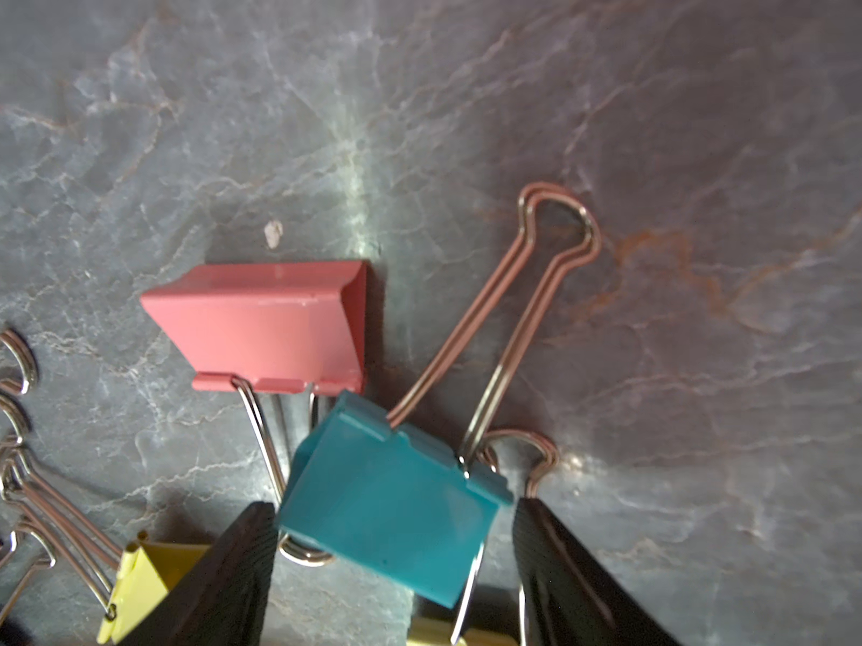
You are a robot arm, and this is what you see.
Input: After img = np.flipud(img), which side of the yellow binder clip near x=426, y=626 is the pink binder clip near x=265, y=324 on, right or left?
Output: left
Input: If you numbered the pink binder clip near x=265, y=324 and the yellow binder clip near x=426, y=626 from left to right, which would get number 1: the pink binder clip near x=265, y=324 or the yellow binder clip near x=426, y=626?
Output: the pink binder clip
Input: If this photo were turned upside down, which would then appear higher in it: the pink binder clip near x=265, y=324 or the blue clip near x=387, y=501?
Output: the blue clip
